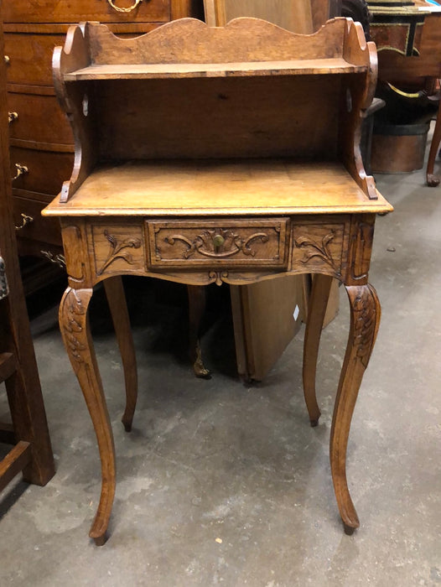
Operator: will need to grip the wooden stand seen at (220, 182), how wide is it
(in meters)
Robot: Maybe 0.584 meters.
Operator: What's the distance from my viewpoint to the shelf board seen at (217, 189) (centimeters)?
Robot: Close to 149.5 centimeters.
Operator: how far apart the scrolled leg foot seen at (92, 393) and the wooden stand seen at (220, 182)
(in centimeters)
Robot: That's roughly 45.3 centimeters.
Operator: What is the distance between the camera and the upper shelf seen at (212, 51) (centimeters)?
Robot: I'd say 162.5 centimeters.
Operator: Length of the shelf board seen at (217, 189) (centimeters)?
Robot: Probably 58.2 centimeters.
